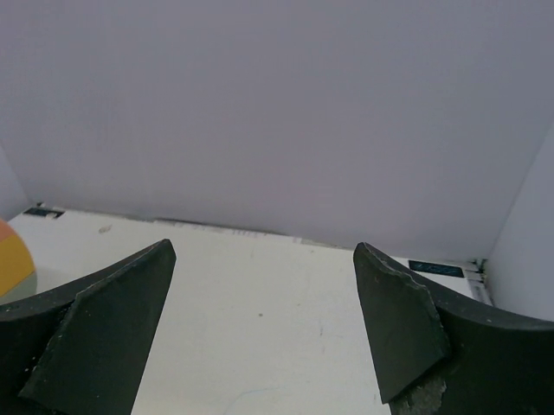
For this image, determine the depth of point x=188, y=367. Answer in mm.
525 millimetres.
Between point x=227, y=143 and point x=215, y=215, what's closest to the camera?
Point x=227, y=143.
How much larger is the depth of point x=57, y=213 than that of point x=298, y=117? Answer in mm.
221 millimetres.
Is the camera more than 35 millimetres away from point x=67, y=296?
Yes.
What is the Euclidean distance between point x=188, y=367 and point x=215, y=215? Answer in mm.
399 millimetres.
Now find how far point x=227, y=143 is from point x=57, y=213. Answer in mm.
519 millimetres.
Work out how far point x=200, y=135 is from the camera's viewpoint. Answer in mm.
732 millimetres.
